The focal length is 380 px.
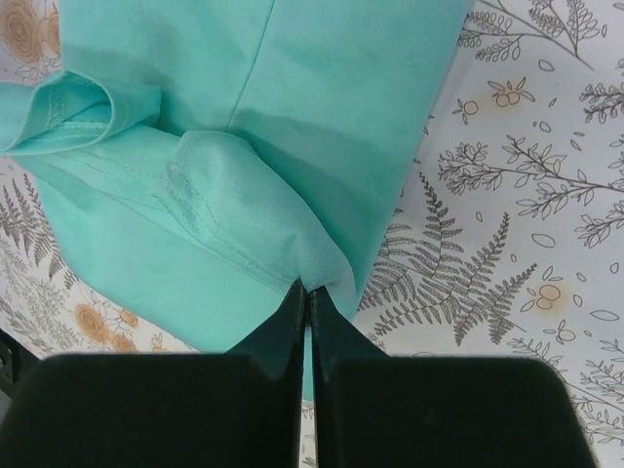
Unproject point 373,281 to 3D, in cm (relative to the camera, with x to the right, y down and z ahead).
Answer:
(3.5, 2.4, 21.6)

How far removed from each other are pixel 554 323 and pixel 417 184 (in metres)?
0.095

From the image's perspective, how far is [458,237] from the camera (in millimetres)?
188

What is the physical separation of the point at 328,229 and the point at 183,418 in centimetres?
16.4

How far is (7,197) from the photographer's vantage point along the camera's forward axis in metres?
0.331

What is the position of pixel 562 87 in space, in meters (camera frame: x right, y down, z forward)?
(0.099, -0.060, 0.150)

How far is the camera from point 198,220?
0.167 metres

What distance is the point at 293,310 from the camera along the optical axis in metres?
0.109

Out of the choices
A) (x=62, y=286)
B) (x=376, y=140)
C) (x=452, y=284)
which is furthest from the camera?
(x=62, y=286)

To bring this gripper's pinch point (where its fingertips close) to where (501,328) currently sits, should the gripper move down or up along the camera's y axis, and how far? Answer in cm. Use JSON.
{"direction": "down", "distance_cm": 2.7}

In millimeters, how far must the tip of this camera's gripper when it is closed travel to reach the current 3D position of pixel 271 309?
79

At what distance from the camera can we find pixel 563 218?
16.7cm

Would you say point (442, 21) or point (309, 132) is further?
point (309, 132)

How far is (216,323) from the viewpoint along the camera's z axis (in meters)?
0.243

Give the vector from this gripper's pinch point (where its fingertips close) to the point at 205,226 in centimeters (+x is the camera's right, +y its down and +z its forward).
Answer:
(-4.5, -2.4, 1.6)

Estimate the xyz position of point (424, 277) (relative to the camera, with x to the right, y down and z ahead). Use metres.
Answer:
(0.059, 0.021, 0.203)

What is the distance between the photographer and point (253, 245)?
0.158m

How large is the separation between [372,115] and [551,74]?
0.235 ft

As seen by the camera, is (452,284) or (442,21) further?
(452,284)

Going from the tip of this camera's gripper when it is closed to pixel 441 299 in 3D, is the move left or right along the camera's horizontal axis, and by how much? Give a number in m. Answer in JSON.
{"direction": "right", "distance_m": 0.070}

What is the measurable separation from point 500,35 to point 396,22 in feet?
0.138

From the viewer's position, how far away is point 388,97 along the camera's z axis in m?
0.168

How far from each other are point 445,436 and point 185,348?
1.006 ft

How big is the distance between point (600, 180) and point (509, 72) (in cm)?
5.8

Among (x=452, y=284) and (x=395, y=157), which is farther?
(x=452, y=284)

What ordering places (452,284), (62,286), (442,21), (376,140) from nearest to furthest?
(442,21) → (376,140) → (452,284) → (62,286)

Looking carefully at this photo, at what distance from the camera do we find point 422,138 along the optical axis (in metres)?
0.178
